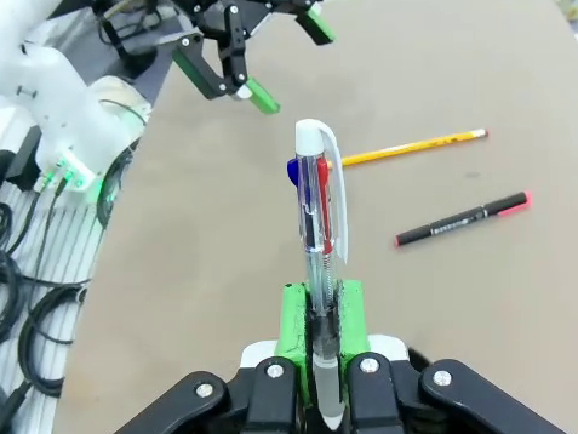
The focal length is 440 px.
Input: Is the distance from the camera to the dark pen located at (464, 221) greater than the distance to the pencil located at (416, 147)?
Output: nope
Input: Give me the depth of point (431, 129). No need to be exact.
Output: 44cm
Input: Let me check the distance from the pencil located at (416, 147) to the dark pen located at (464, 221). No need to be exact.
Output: 10cm
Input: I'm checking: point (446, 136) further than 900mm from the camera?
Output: nope
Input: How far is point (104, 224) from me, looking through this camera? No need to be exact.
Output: 68cm
